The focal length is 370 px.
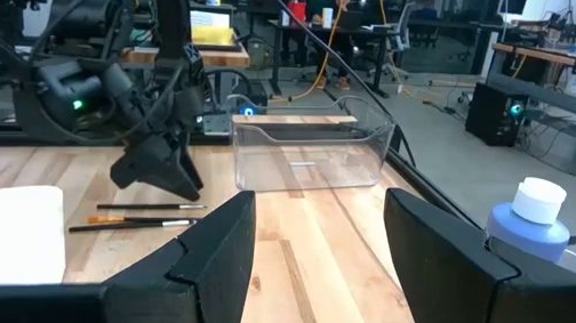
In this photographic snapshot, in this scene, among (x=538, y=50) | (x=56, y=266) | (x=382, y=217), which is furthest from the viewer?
(x=538, y=50)

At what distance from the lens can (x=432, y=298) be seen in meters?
0.080

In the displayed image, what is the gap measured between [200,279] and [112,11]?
0.413 m

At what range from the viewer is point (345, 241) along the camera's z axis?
0.459m

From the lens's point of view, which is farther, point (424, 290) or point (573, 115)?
point (573, 115)

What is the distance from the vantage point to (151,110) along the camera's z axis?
0.429 metres

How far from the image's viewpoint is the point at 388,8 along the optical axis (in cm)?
419.1

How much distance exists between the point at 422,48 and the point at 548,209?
4843mm

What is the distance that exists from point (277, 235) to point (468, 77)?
4953 millimetres

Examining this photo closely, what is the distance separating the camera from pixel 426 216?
3.37 inches

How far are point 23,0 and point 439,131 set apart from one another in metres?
3.272

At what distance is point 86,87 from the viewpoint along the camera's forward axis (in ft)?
1.222

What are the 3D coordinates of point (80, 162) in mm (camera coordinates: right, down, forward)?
(-331, 1, 595)

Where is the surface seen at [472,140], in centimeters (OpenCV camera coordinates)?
(168.2, -18.9, 335.0)

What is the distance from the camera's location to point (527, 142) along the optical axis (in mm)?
3205

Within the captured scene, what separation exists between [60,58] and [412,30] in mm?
4755

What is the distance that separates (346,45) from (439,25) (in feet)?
4.311

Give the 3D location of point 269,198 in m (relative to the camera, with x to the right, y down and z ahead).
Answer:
(-0.027, 0.052, 0.543)

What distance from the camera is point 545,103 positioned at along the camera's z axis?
2.975 meters

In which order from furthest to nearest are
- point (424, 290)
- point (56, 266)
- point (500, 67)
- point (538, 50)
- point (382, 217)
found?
point (500, 67)
point (538, 50)
point (382, 217)
point (56, 266)
point (424, 290)

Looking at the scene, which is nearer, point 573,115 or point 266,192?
point 266,192

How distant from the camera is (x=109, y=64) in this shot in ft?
1.274

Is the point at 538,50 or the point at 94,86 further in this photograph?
the point at 538,50
